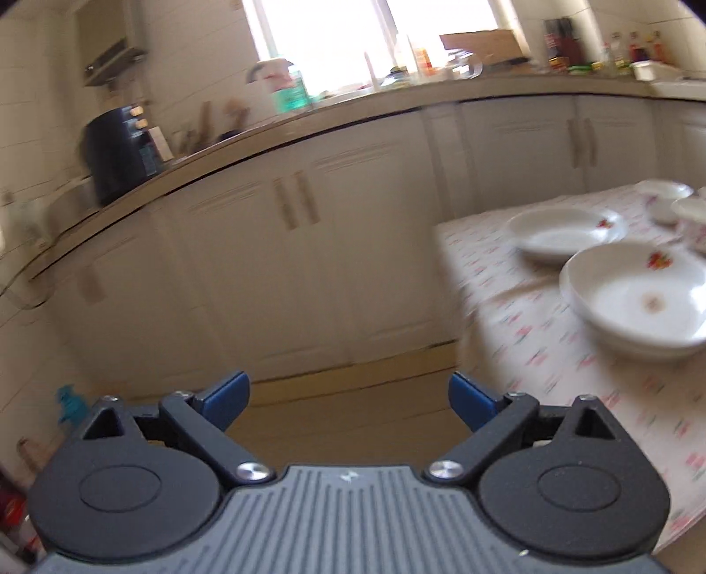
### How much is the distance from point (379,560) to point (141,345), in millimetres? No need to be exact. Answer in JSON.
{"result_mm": 1279}

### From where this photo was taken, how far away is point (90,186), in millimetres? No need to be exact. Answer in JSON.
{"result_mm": 884}

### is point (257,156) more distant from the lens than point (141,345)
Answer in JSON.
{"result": false}

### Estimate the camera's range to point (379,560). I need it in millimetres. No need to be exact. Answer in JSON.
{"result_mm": 34}

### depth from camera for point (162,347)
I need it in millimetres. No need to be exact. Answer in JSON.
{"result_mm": 1039}

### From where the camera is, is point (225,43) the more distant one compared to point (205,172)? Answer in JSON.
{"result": true}

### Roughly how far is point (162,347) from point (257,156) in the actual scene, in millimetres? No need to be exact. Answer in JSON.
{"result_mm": 749}

